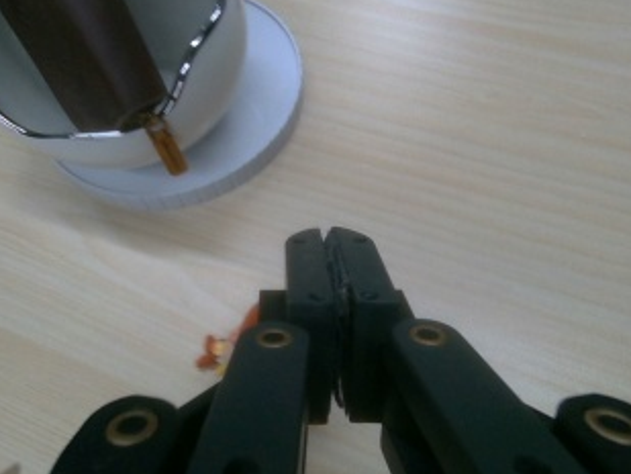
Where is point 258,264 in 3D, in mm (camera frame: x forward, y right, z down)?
(229, -30, 14)

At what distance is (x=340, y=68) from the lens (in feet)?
0.945

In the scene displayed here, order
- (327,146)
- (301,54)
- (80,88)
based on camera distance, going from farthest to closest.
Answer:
(301,54)
(327,146)
(80,88)

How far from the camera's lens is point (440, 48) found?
0.293 m

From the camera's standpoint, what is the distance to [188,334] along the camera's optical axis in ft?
0.708

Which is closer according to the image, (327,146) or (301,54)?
(327,146)

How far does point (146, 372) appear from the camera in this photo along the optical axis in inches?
8.22

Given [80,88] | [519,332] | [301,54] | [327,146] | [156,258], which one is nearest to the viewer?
[80,88]

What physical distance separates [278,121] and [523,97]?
149 mm

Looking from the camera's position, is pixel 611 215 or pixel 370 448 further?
pixel 611 215

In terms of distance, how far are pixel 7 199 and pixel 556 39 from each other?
357mm

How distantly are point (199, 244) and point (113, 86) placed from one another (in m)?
0.094

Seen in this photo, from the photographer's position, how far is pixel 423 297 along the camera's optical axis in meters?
0.218

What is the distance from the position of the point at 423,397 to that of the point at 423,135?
0.222 meters

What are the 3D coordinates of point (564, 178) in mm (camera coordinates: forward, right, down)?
(247, 133, -31)

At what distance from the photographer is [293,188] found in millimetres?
247

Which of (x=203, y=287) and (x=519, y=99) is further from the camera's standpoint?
(x=519, y=99)

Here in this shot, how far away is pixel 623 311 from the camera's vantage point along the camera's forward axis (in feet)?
0.701

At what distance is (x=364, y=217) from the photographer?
0.238 m

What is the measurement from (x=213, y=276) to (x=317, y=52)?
0.548 ft

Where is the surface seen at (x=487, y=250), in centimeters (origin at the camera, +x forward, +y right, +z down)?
(22.8, 8.5, 0.7)

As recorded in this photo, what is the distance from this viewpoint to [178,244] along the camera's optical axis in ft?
0.773

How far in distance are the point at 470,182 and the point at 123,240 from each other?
0.631 feet
